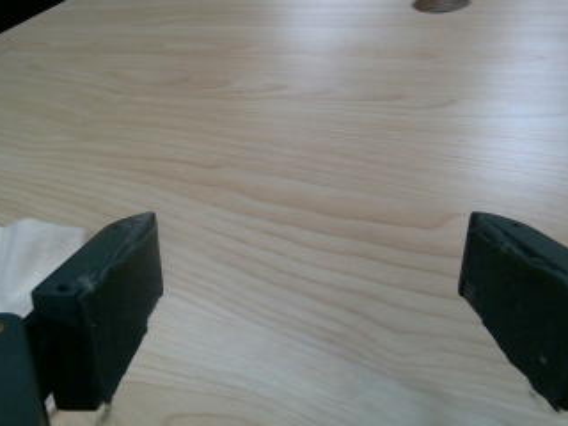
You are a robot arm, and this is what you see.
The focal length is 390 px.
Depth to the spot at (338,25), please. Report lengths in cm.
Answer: The spot at (338,25) sits about 35 centimeters away.
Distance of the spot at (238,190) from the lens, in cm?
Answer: I'd estimate 21 centimeters.
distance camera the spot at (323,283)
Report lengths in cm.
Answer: 16 centimeters.
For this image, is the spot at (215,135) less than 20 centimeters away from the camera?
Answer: nope
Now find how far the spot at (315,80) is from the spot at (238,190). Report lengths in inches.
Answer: roughly 5 inches
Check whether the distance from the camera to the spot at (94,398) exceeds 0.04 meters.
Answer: yep
